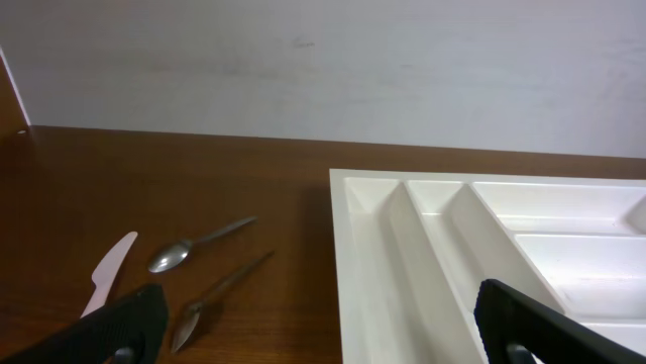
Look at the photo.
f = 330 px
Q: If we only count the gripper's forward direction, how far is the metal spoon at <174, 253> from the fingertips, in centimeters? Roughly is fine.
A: 19 cm
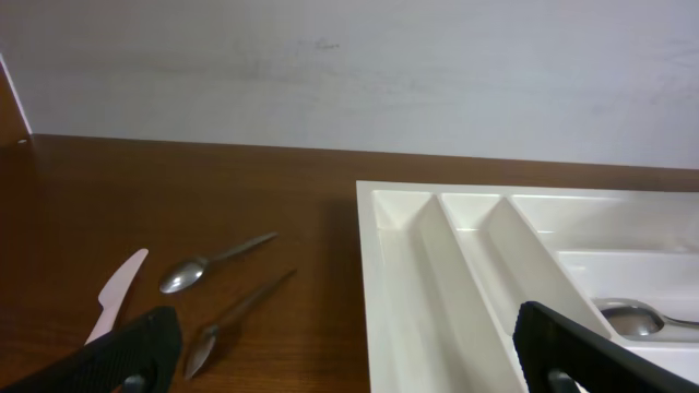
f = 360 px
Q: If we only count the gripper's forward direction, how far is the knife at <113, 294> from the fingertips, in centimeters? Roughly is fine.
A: 17 cm
